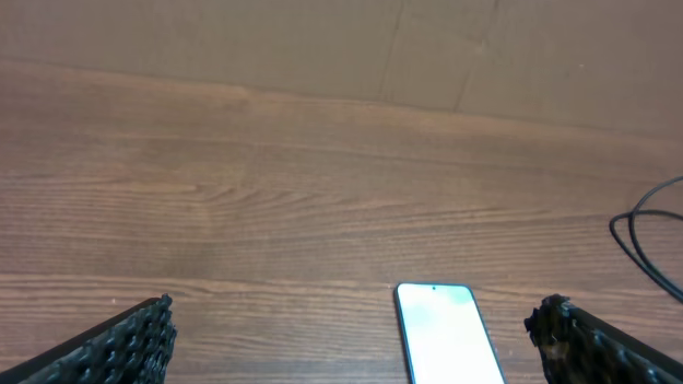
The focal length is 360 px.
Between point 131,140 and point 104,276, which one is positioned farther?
point 131,140

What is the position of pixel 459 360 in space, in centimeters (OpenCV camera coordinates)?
(9.6, 13.7, 28.6)

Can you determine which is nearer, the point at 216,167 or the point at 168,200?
the point at 168,200

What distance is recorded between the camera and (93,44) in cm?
52.9

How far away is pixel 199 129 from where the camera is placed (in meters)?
0.47

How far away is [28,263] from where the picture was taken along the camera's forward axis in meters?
0.29

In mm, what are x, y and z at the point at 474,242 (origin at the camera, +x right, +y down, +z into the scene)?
(151, 57, 399)

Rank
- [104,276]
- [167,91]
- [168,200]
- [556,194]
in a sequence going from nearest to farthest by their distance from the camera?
[104,276]
[168,200]
[556,194]
[167,91]

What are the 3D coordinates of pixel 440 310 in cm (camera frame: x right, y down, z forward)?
(9.0, 10.6, 31.8)

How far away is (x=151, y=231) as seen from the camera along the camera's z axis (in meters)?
0.34

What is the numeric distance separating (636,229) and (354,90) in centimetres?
45.7

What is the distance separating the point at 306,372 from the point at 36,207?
300mm

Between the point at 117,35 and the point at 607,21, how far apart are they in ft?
2.52

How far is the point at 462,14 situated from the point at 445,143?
20.2 centimetres

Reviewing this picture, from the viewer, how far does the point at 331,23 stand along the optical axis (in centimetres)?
54.0

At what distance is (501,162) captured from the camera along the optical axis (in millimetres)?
536

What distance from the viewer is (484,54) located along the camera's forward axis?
58.8cm

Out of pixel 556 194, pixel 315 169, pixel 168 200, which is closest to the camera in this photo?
pixel 168 200

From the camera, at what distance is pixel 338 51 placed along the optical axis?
1.864ft

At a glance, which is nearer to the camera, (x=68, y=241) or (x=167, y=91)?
(x=68, y=241)

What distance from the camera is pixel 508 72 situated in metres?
0.61

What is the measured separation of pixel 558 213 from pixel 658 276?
12.0 centimetres

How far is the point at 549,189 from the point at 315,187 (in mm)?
336
